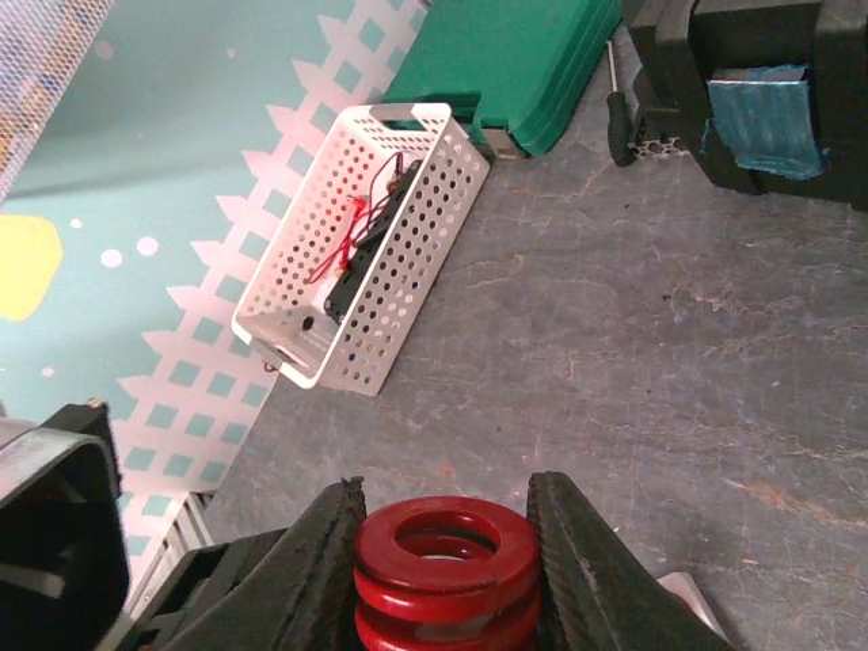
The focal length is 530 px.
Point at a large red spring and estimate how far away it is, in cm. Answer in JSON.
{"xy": [423, 602], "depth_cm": 7.0}
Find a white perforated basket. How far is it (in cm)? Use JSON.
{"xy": [278, 318], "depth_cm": 63.4}
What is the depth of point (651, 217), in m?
0.403
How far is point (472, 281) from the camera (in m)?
0.503
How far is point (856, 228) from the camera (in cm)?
31.2
